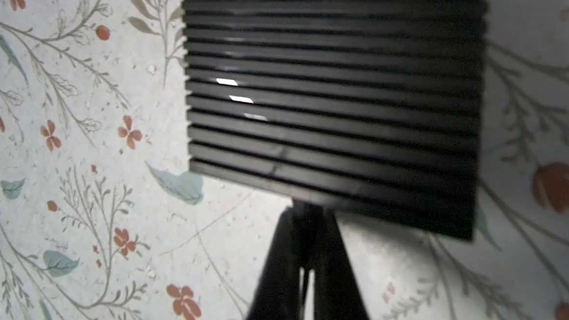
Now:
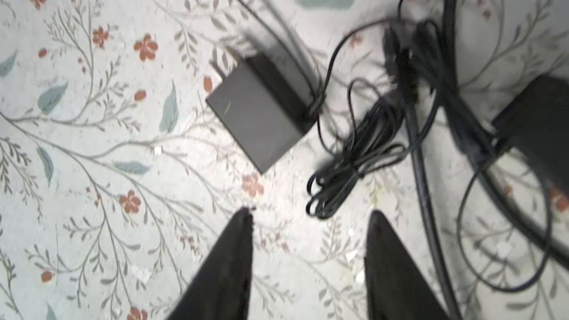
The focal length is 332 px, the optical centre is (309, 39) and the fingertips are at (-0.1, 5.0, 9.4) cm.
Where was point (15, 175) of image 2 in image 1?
[16, 305]
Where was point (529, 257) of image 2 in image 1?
out of view
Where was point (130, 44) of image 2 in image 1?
[163, 281]
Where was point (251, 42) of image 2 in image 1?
out of view
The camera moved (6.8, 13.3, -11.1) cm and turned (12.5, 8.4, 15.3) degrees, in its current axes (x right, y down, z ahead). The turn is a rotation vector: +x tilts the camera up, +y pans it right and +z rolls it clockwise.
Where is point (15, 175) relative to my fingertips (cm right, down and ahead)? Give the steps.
Match in image 1: (16, 305)
Lens distortion: small
Without the rotation = (16, 305) rotated by (-12.5, -8.4, -15.3) degrees = (-61, 645)
Disparity in y = 645 - 175 = 470 px
Pixels from centre = 645 - 39 = 606 px
Depth = (focal length × move down - pixels from centre × move ahead) / disparity = (332 × 13.3 - 606 × (-11.1)) / 470 = (4415.6 - (-6726.6)) / 470 = 11142.2 / 470 = 23.7 cm
Right of the camera ≈ -21.0 cm
Down from the camera ≈ 9.2 cm
Offset = (right, down, depth) - fingertips = (-21.0, 9.2, 23.7) - (-0.1, 5.0, 9.4) = (-20.9, 4.2, 14.3) cm
Between the fingers? no
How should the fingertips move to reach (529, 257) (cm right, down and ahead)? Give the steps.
Match in image 1: out of view, so can't triangulate
Estimated depth ≈ 16.4 cm
Right of the camera ≈ 10.9 cm
Down from the camera ≈ 10.1 cm
Offset = (right, down, depth) - fingertips = (10.9, 10.1, 16.4) - (-0.1, 5.0, 9.4) = (11.0, 5.1, 7.0) cm
Between the fingers? no
